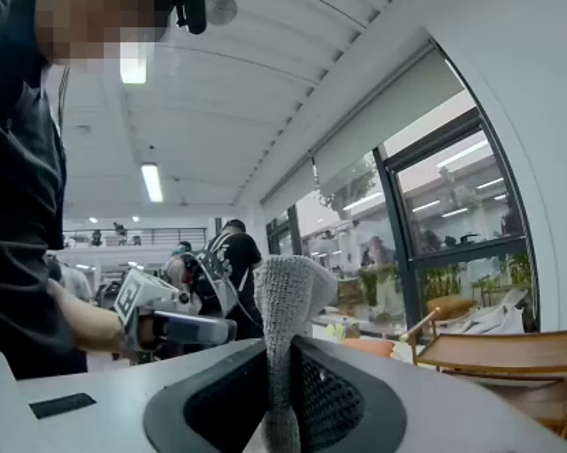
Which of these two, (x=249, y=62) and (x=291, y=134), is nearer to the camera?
(x=249, y=62)

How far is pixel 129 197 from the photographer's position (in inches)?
121.41

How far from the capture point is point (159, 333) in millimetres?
213

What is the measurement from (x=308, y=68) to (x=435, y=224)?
1755mm

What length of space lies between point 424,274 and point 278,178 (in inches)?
94.68

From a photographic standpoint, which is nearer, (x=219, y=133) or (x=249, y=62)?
(x=249, y=62)

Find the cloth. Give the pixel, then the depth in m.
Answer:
(284, 302), 0.098 m

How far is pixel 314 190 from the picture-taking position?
8.340 ft

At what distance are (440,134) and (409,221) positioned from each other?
708mm

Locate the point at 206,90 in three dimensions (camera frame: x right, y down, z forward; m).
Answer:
(-0.738, -1.344, 1.766)

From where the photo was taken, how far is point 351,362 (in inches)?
2.95

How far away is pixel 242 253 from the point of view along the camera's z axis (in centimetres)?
127.2

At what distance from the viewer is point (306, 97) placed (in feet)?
6.734

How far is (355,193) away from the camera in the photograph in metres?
2.104

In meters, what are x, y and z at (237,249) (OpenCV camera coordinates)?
(-0.289, 0.139, 1.256)

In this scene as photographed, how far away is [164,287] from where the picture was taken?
0.889 ft

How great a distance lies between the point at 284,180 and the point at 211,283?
7.821ft

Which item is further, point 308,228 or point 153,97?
point 308,228
